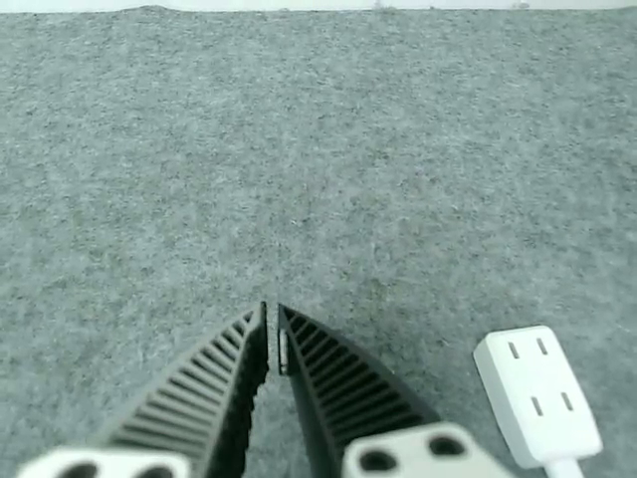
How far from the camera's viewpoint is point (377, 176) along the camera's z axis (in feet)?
0.79

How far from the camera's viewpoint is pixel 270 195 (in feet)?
0.77

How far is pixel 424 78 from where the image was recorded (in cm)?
27.5

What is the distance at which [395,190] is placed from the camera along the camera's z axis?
0.24 metres

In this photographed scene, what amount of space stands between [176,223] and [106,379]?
77 mm

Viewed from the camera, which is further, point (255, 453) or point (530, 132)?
point (530, 132)

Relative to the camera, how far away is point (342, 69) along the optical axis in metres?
0.28

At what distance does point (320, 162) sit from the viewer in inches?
9.60

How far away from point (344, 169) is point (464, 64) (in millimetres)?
112

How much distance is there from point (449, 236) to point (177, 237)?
0.442 feet

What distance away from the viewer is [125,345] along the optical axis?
19.7cm

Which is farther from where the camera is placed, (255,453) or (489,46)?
(489,46)

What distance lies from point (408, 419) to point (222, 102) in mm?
221

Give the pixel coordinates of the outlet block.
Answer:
(536, 394)

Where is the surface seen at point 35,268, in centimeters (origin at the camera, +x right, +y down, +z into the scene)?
(-12.6, 1.5, 21.0)

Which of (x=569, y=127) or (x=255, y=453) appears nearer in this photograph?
(x=255, y=453)

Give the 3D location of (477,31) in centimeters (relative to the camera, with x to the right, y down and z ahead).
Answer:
(10.8, -13.2, 29.1)

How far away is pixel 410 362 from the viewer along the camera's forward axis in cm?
19.9
